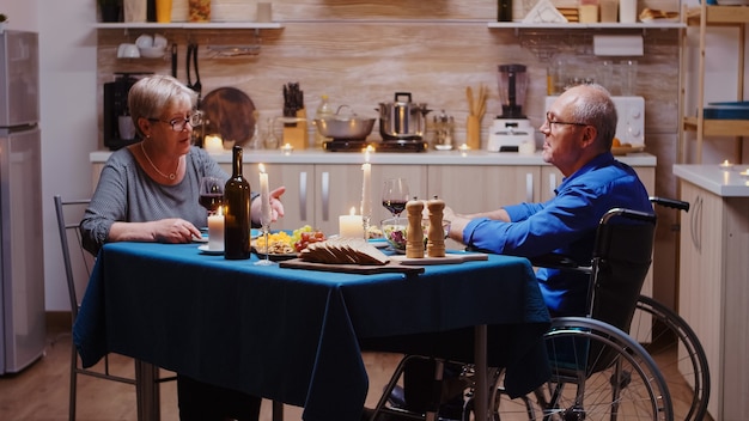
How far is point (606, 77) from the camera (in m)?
5.555
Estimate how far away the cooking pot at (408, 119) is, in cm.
544.1
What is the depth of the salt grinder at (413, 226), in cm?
271.7
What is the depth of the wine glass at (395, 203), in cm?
289.5
